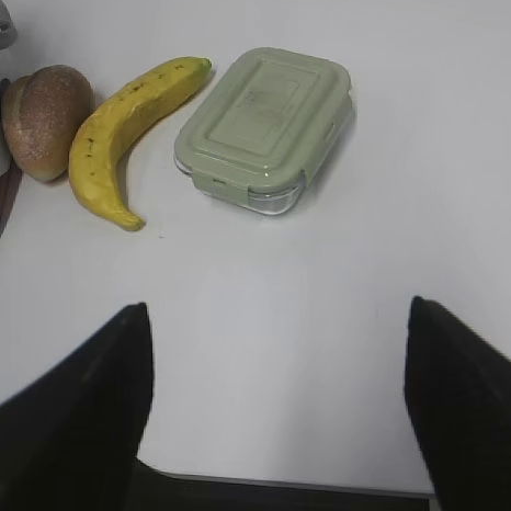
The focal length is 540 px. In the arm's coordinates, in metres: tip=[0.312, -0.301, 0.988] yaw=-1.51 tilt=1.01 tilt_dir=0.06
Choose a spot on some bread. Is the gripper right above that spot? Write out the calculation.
Bread: pixel (47, 104)
Spot straight below the gripper: (272, 490)
Offset right in the image ≈ -0.178 m
Offset up in the image ≈ 0.280 m
Image right, in the arm's axes = (cos(yaw), sin(yaw)) = (cos(-1.51), sin(-1.51)) = (0.061, -0.998)
Image up, in the arm's axes = (-sin(yaw), cos(yaw)) = (0.998, 0.061)
Move = offset right × image right + offset up × image up = -0.178 × (0.061, -0.998) + 0.280 × (0.998, 0.061) = (0.269, 0.195) m
New position = tip + move = (0.312, -0.301) + (0.269, 0.195) = (0.581, -0.106) m
Distance to move = √(0.269² + 0.195²) = 0.332 m
Lined up (within 0.02 m)? 0.332 ≥ 0.02, so no
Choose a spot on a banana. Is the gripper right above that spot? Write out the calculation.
Banana: pixel (160, 91)
Spot straight below the gripper: (272, 490)
Offset right in the image ≈ -0.096 m
Offset up in the image ≈ 0.317 m
Image right, in the arm's axes = (cos(yaw), sin(yaw)) = (cos(-1.51), sin(-1.51)) = (0.061, -0.998)
Image up, in the arm's axes = (-sin(yaw), cos(yaw)) = (0.998, 0.061)
Move = offset right × image right + offset up × image up = -0.096 × (0.061, -0.998) + 0.317 × (0.998, 0.061) = (0.311, 0.115) m
New position = tip + move = (0.312, -0.301) + (0.311, 0.115) = (0.623, -0.186) m
Distance to move = √(0.311² + 0.115²) = 0.332 m
Lined up (within 0.02 m)? 0.332 ≥ 0.02, so no
